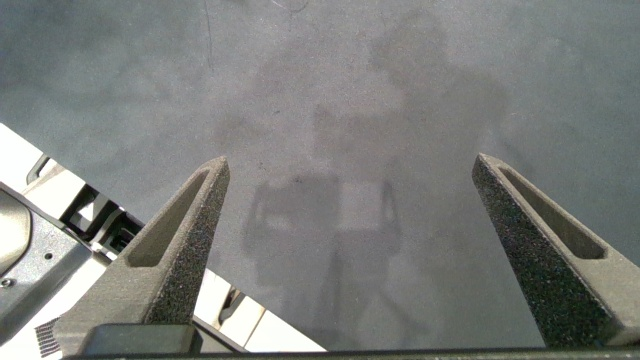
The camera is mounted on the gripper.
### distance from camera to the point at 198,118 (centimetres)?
26.4

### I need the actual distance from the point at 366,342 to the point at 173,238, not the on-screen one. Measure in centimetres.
23.7

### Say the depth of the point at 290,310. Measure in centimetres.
27.1

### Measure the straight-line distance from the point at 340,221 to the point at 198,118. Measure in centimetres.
14.3

